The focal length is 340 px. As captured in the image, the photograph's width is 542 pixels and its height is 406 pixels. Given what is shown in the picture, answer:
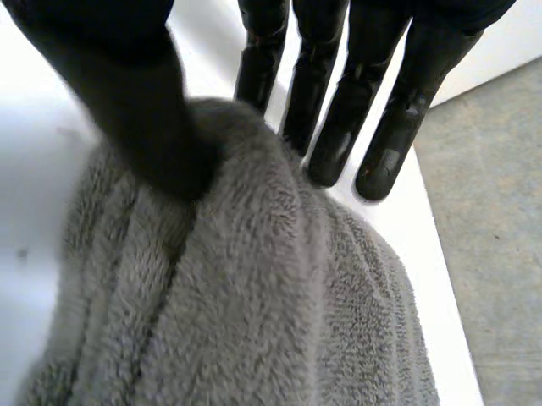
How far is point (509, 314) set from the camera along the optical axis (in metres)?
0.561

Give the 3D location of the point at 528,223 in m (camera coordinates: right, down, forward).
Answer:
(0.470, 0.042, 0.596)

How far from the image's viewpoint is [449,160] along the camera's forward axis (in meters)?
0.744

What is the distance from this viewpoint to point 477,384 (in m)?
0.546

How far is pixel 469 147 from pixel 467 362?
0.438 metres

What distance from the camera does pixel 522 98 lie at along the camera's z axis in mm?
693

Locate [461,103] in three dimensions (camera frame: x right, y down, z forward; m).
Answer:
(0.457, -0.228, 0.780)

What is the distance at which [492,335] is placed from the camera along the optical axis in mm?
564

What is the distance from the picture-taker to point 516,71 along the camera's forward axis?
727mm

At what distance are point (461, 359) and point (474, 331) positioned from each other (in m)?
0.071

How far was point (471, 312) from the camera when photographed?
1.960 ft

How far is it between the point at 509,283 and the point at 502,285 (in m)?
0.011

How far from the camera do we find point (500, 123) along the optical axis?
70.3 cm

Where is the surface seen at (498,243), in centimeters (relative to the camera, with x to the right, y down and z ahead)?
(42.8, 8.0, 61.5)

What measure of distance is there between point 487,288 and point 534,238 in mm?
119

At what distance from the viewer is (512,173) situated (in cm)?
64.7

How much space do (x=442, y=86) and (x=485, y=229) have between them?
1.126 ft

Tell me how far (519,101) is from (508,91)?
0.120 feet
